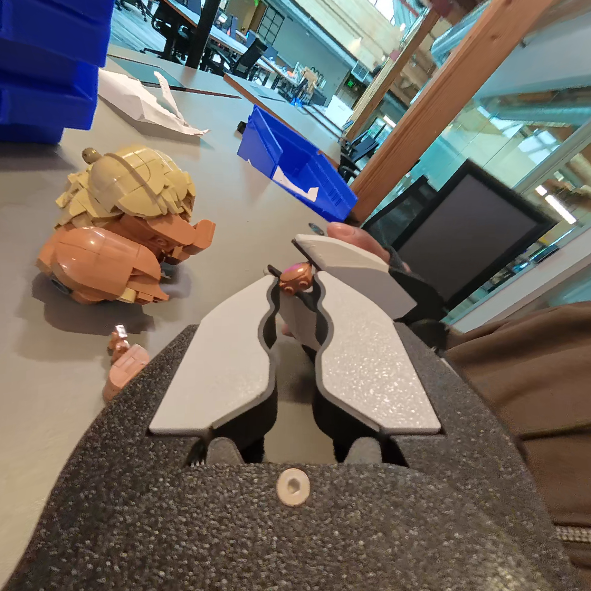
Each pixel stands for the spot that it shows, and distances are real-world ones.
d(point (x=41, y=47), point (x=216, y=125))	75cm
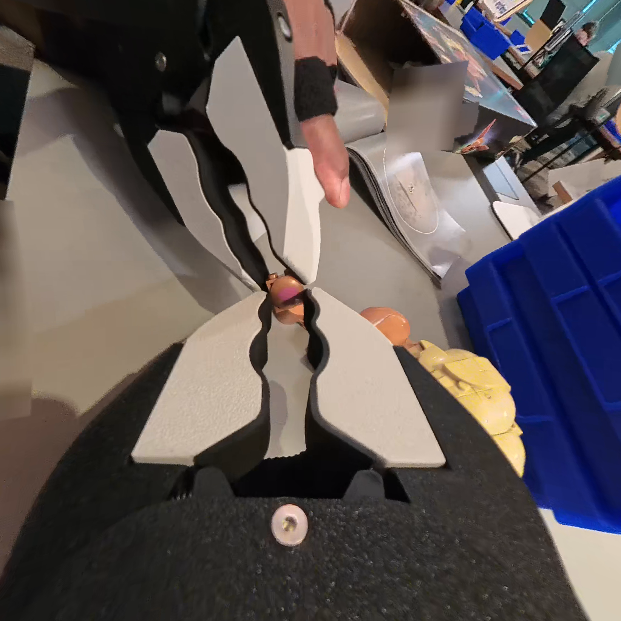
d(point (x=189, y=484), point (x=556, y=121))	440cm
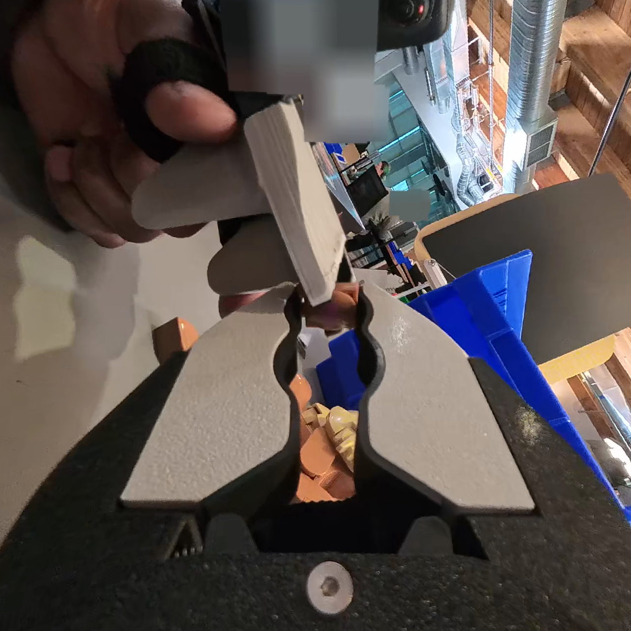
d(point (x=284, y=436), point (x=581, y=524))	5cm
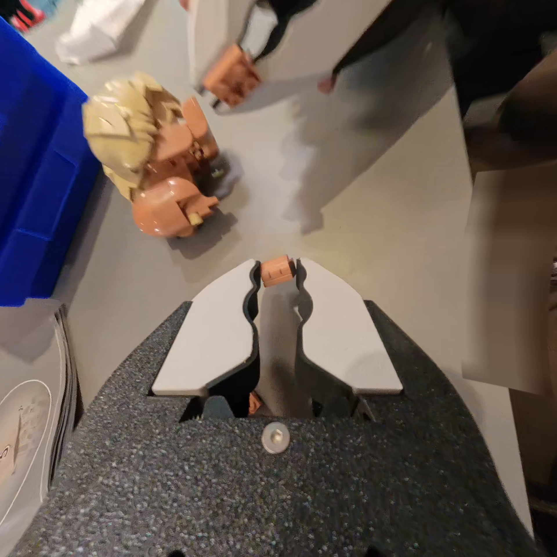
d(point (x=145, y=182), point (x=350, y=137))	15cm
